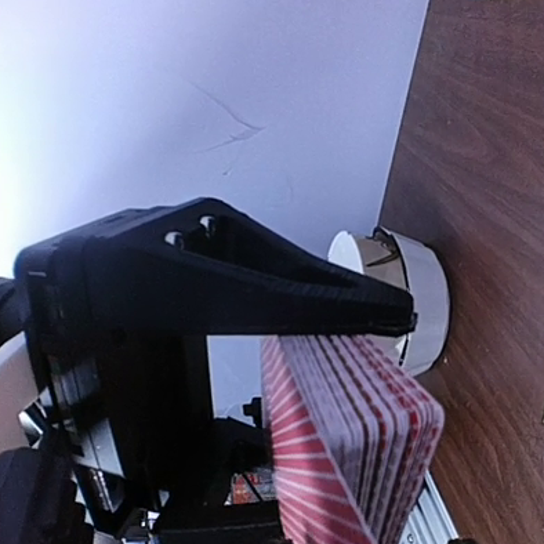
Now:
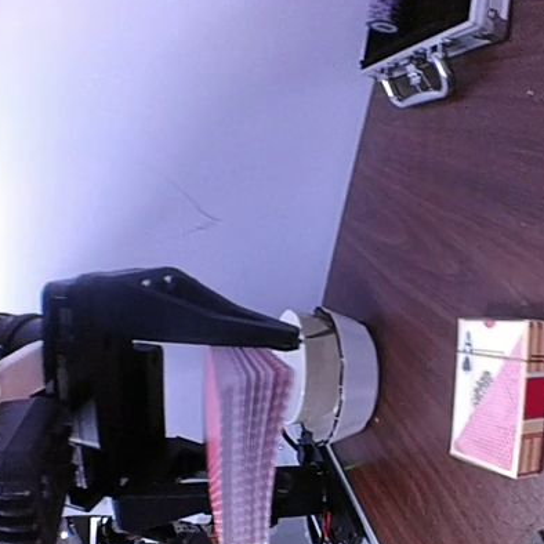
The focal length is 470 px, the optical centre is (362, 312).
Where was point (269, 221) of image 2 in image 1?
[318, 128]
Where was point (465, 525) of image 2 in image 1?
out of view
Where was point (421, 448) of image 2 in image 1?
[501, 402]
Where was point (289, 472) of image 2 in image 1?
hidden
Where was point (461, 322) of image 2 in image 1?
out of view
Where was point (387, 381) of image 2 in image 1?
[460, 318]
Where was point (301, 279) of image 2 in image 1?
[354, 192]
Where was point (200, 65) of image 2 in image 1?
out of view
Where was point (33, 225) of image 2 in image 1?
[48, 150]
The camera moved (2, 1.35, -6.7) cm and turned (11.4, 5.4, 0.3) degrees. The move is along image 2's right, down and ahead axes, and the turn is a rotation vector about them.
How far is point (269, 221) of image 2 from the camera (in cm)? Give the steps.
Same point in image 1: (318, 128)
Lens distortion: too large to triangulate
Estimated depth ~ 58.6 cm
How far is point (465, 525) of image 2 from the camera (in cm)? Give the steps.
Same point in image 1: out of view, so can't triangulate
Estimated depth ~ 31.0 cm
